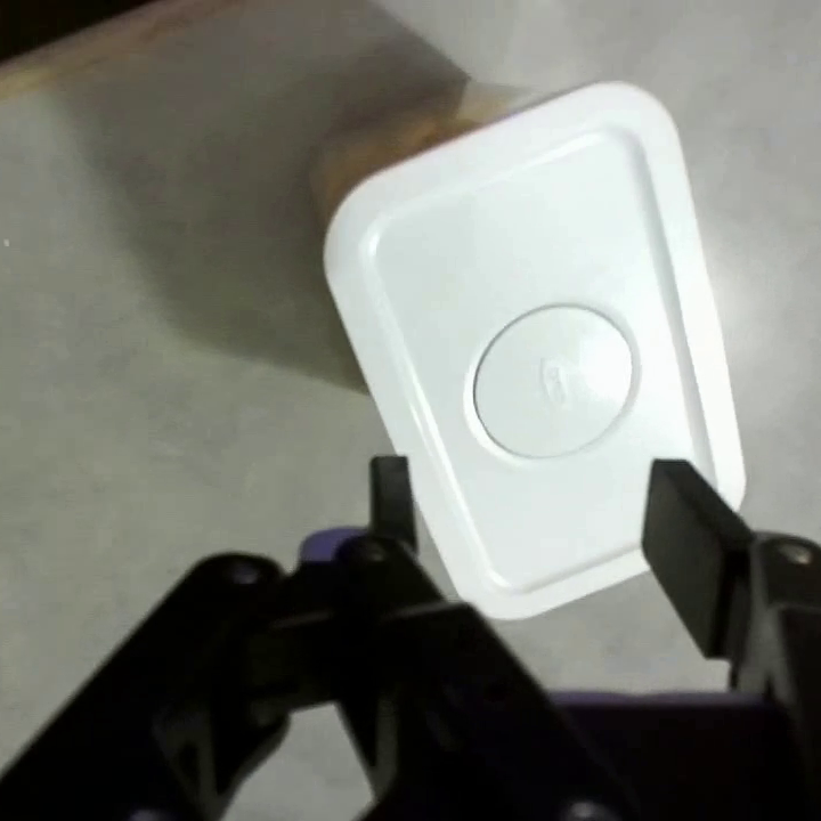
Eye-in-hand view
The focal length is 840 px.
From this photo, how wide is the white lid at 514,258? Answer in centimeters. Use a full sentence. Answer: The real-world width of the white lid at 514,258 is close to 10.5 centimeters.
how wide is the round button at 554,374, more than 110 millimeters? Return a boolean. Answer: false
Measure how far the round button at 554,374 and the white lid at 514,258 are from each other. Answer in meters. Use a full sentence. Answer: Measured in 3D, the distance from the round button at 554,374 to the white lid at 514,258 is 0.039 meters.
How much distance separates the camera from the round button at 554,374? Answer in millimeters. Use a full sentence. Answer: Relative to the camera, the round button at 554,374 sits at a depth of 252 millimeters.
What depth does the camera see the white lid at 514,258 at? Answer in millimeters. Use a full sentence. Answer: From the lens, the white lid at 514,258 is about 235 millimeters away.
